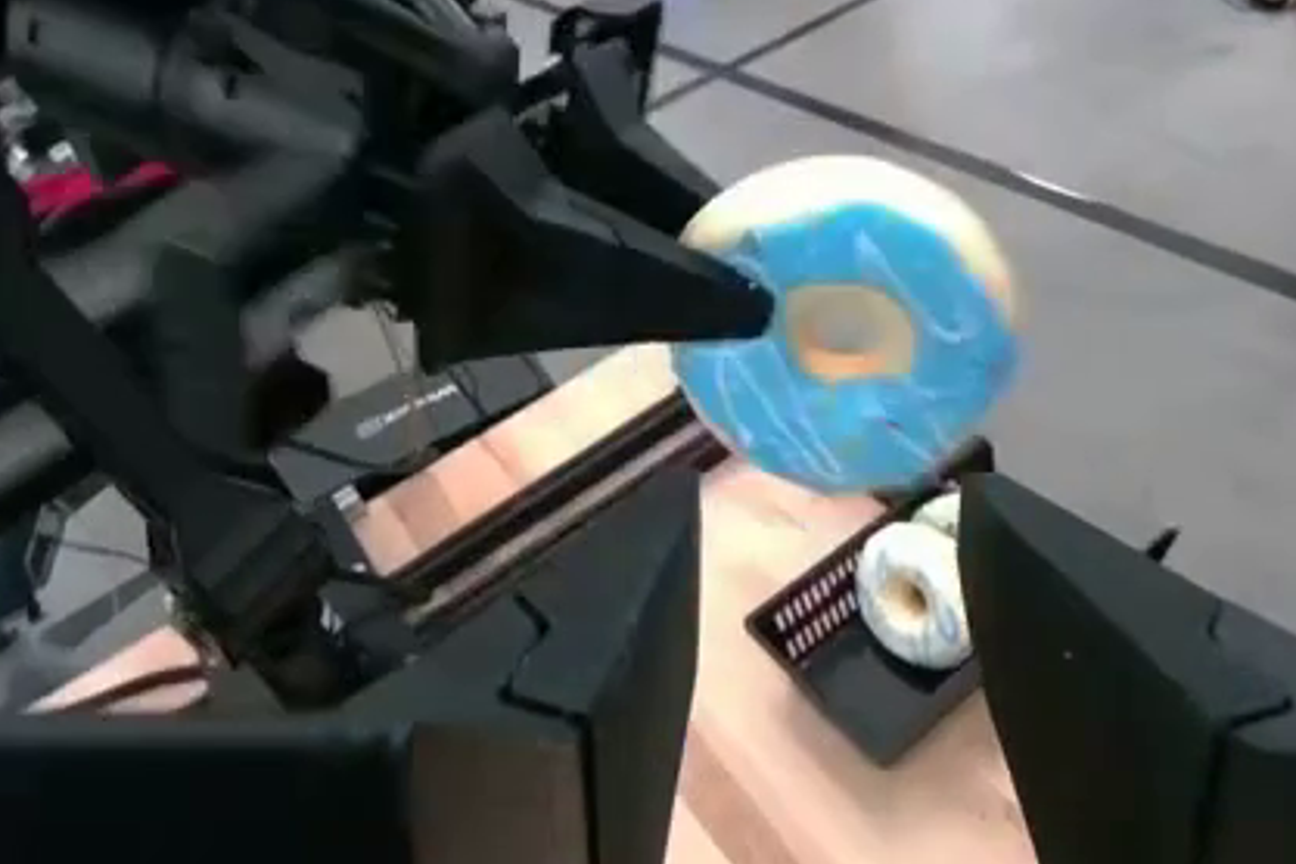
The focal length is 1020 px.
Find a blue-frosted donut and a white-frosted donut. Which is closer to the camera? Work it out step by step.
Blue-frosted donut: pixel (853, 362), depth ≈ 23.8 cm
White-frosted donut: pixel (915, 592), depth ≈ 58.9 cm
Compare the depths: 23.8 < 58.9
Closer to the camera: blue-frosted donut
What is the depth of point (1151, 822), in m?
0.067
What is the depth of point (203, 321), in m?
0.181
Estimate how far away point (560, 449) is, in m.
0.818
